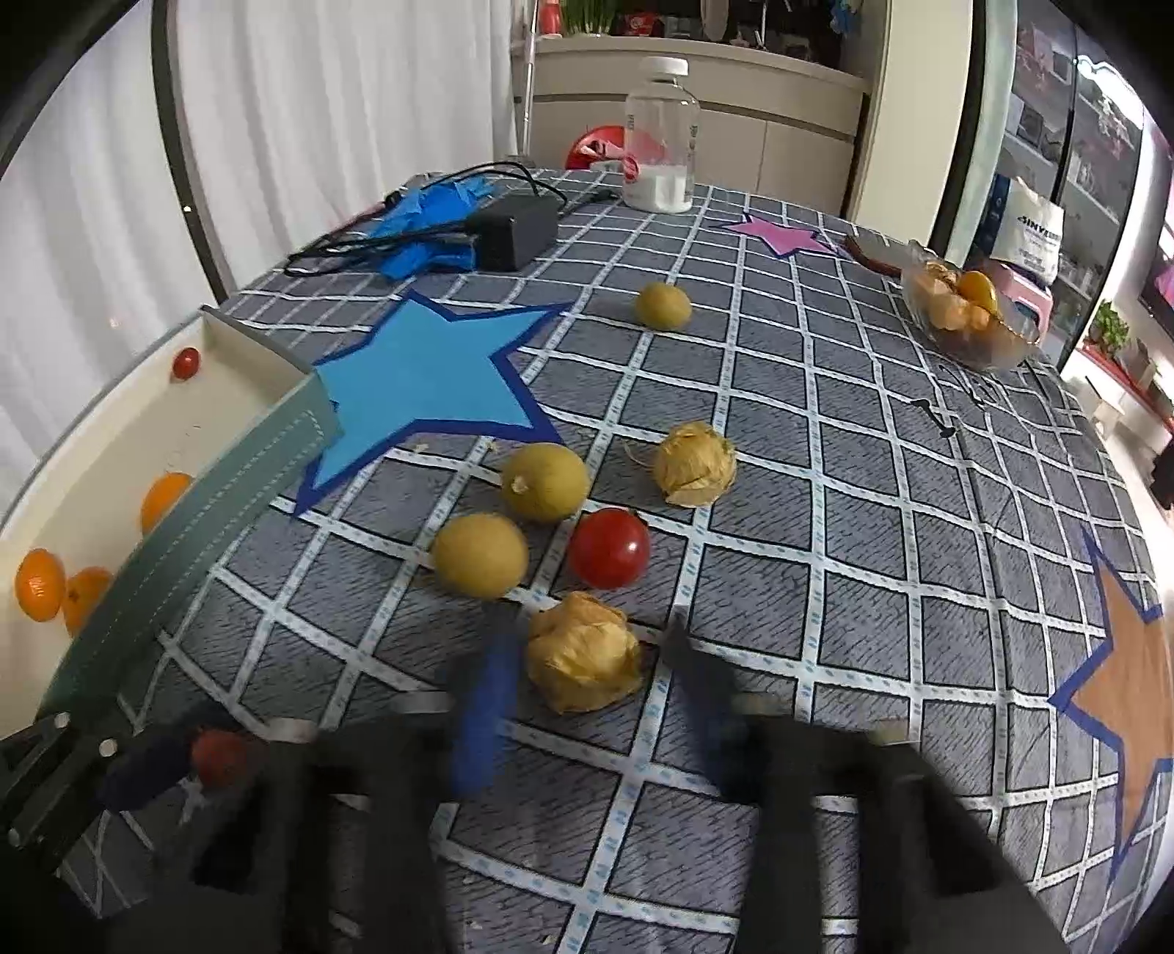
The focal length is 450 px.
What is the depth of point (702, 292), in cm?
25.2
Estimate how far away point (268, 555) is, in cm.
13.9
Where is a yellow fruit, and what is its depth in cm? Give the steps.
Location: (544, 478)
Opposite edges: (502, 482), (589, 482)
Span in pixels = 589 - 502 = 87 px
Physical span ≈ 2.7 cm
Depth = focal length × physical span / span in pixels = 450 × 2.7 / 87 = 14.0 cm
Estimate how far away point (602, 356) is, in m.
0.21
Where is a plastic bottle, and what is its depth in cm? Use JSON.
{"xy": [650, 127], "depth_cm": 29.4}
